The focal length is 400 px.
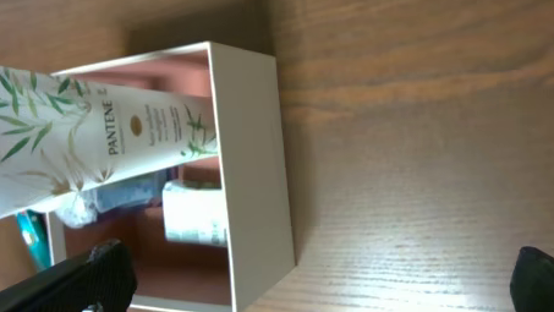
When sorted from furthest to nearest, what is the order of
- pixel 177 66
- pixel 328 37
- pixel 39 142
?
pixel 177 66 → pixel 328 37 → pixel 39 142

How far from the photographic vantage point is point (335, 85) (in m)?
0.324

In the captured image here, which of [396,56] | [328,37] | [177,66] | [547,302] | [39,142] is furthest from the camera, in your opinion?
[177,66]

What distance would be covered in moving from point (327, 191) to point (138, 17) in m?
0.266

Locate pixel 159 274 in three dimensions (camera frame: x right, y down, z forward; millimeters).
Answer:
(-110, 112, 396)

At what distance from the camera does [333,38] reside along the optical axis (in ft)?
1.050

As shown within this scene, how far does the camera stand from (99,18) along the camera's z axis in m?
0.443

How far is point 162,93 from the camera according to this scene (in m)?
0.286

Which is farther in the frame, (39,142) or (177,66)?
(177,66)

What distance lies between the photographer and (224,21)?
14.51 inches

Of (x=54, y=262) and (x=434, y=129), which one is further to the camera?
(x=54, y=262)

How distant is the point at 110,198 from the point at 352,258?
8.52 inches

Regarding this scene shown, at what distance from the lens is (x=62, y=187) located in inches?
8.78

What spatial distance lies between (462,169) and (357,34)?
13.3 cm

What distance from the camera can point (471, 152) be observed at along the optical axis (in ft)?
0.915

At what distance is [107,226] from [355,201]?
252mm

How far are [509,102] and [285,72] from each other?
179mm

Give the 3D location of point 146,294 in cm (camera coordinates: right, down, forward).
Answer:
(-10.9, 11.6, 35.4)

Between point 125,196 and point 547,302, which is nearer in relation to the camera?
point 547,302

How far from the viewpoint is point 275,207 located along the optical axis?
13.15 inches

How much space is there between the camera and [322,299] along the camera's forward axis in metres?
0.352

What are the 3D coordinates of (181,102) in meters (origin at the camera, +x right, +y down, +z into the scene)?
(-0.068, -0.040, 0.295)
